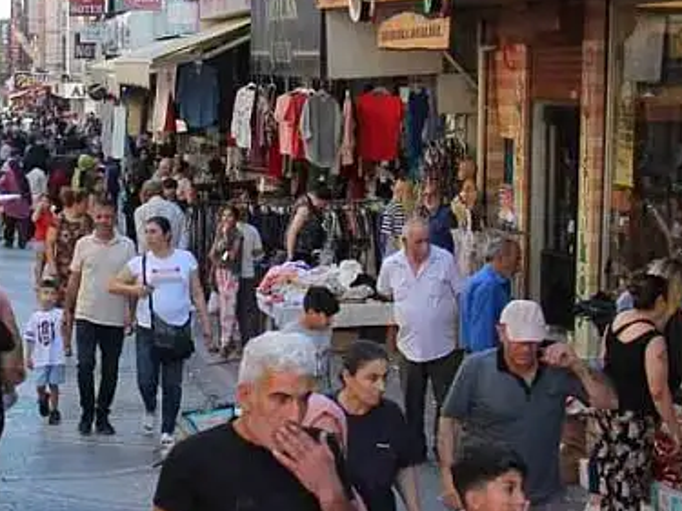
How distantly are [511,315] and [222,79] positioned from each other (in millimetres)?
21295

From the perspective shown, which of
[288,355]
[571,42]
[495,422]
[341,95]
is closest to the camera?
[288,355]

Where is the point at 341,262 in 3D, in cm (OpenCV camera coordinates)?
(0, 7, 1902)

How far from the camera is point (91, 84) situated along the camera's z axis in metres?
53.7

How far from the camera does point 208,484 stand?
220 inches

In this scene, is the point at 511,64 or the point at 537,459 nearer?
the point at 537,459

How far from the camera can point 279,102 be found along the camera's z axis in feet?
75.3

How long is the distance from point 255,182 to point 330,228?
6799 millimetres

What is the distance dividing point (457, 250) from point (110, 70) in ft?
50.2

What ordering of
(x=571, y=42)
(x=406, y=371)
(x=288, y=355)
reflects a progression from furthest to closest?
(x=571, y=42), (x=406, y=371), (x=288, y=355)

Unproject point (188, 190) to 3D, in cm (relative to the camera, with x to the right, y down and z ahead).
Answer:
(-163, -70, 2259)

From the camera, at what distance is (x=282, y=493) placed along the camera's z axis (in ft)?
18.4

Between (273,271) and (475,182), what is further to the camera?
(475,182)

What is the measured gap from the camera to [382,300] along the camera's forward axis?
56.1 feet

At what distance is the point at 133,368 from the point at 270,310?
389 centimetres

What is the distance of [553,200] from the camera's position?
18.9 metres

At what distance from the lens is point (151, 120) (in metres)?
33.6

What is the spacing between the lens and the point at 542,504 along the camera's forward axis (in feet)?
28.2

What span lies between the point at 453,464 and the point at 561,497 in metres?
2.44

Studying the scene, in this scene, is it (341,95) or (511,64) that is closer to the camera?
(511,64)

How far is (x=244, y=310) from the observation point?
19551 millimetres

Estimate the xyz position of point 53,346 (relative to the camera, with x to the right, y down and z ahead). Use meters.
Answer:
(-2.09, 0.66, 15.29)

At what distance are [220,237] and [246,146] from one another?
19.1ft
